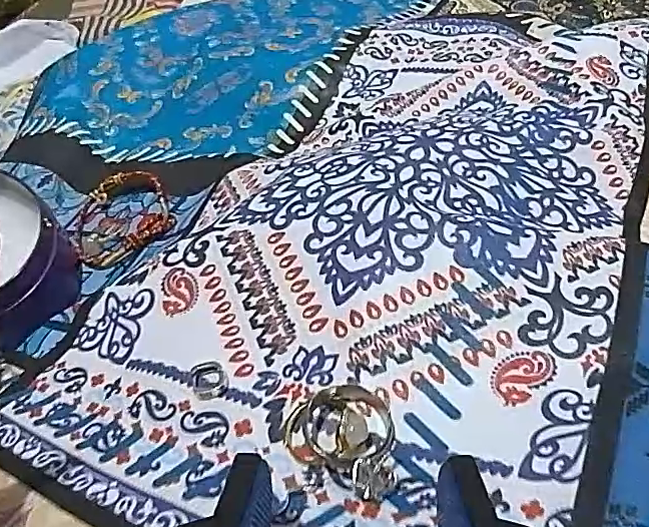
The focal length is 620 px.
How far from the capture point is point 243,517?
0.312 feet

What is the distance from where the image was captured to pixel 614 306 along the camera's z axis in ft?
0.514

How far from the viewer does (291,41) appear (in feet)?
1.197

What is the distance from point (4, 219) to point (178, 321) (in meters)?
0.137

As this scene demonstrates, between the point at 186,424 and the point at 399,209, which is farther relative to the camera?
the point at 399,209

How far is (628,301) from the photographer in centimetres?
15.7

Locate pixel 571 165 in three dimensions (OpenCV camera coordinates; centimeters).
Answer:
(8.9, -3.7, 21.1)

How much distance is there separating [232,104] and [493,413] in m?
0.249

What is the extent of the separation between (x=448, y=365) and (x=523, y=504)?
0.044 metres

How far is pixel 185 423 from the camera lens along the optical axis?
0.160 meters

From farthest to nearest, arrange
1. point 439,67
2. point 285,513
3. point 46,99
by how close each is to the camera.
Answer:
point 46,99 → point 439,67 → point 285,513

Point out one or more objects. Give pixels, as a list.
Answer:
- bangles (337, 429)

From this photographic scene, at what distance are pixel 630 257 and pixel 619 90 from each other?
0.338 feet

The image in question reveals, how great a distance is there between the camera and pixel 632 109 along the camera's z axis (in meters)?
0.227

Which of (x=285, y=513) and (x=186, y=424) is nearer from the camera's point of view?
(x=285, y=513)

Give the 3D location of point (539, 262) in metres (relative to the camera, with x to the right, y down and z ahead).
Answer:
(0.061, -0.001, 0.170)

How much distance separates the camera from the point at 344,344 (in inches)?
6.59

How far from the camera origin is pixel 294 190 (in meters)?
0.209
